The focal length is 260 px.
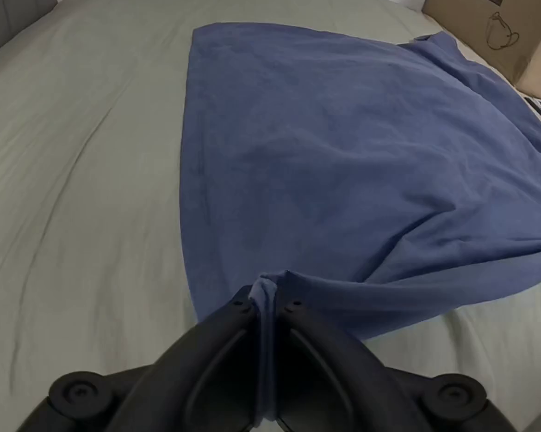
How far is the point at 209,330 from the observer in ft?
0.262

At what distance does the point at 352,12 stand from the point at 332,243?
0.634 metres

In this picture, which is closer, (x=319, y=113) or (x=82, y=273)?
(x=82, y=273)

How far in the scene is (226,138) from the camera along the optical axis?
212mm

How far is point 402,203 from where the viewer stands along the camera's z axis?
19.0 centimetres

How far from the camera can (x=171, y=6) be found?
1.344 feet

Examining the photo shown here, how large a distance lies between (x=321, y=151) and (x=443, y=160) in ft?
0.408

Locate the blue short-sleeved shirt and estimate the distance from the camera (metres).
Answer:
(353, 146), 0.216 metres

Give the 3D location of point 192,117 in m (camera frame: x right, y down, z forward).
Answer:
(-0.074, -0.091, 0.227)

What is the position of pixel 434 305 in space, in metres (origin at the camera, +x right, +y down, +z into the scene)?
(0.114, 0.068, 0.158)

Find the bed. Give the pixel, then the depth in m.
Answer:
(42,178), 0.176 m

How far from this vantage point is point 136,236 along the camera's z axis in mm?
167

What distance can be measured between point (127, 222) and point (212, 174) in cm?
7.3

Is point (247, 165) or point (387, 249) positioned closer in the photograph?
point (387, 249)

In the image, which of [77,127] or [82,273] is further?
[77,127]

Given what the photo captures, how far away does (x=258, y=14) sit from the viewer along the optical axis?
403 mm

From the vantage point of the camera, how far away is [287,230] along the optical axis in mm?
176

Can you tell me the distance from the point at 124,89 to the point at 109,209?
16.1 cm

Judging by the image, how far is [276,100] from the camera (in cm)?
23.9
